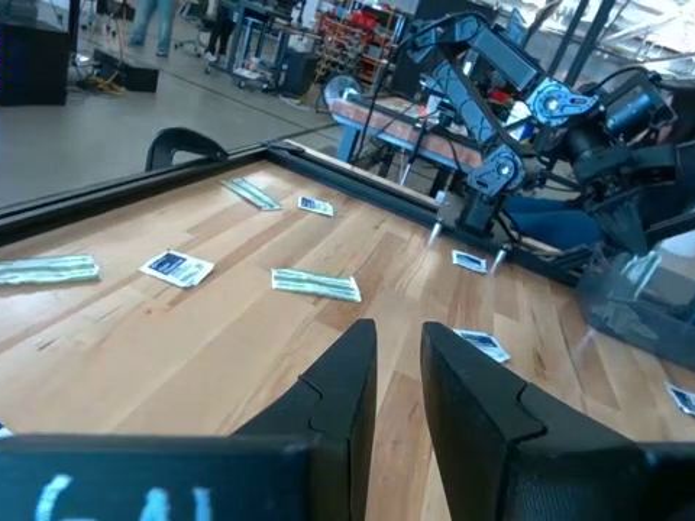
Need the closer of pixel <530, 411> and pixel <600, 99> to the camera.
pixel <530, 411>
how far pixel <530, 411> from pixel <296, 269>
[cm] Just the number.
43.8
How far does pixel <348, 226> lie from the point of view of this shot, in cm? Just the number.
65.4
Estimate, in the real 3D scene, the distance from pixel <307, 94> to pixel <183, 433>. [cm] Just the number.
469.5
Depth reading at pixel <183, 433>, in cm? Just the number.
27.7
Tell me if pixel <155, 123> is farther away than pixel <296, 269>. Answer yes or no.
Yes
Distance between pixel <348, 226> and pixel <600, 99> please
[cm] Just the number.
37.1
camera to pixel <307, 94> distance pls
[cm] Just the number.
463.2
